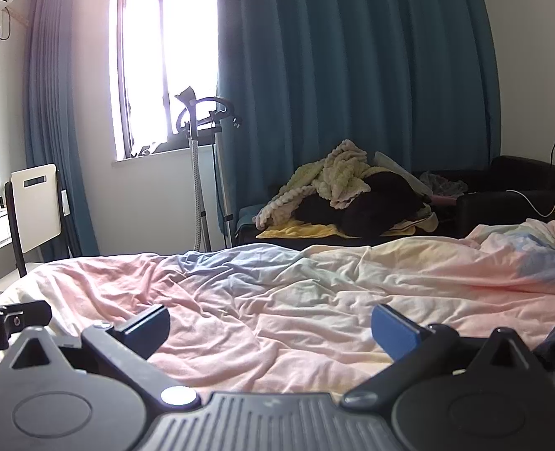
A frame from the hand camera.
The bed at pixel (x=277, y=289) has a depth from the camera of 0.5 m.
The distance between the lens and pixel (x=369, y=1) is 1.3 m.
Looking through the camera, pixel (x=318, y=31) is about 1.4 m away.
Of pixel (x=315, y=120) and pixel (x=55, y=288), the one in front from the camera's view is pixel (x=55, y=288).
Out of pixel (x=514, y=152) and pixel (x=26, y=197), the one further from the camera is pixel (x=514, y=152).
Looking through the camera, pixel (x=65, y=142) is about 1.6 m away.
